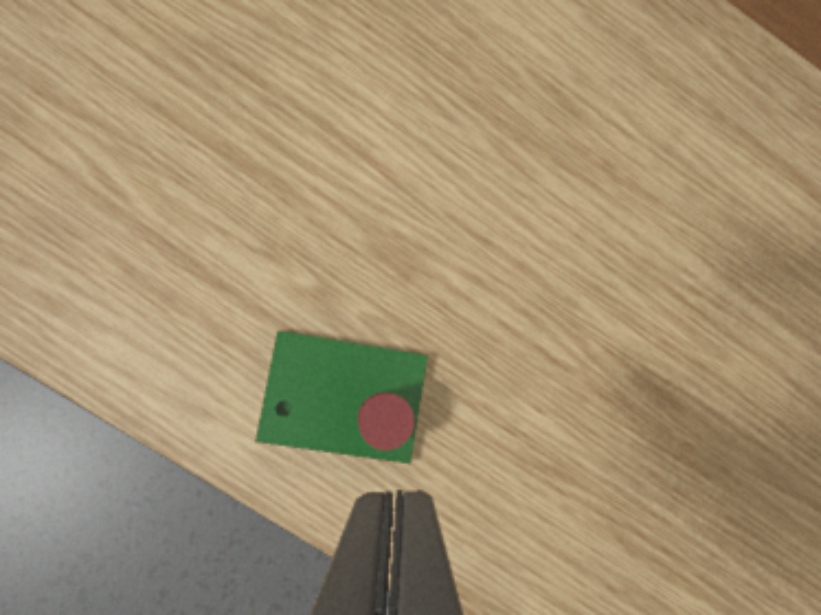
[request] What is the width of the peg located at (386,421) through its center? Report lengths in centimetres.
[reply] 2.6 cm
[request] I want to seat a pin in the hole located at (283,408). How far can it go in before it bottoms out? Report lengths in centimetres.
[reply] 0.7 cm
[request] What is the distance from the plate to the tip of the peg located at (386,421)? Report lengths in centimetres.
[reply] 3.2 cm
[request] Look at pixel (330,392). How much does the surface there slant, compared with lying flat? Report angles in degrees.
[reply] 0 degrees
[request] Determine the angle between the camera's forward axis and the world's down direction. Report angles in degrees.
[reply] 9 degrees
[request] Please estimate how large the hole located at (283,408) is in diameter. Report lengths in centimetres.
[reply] 0.8 cm
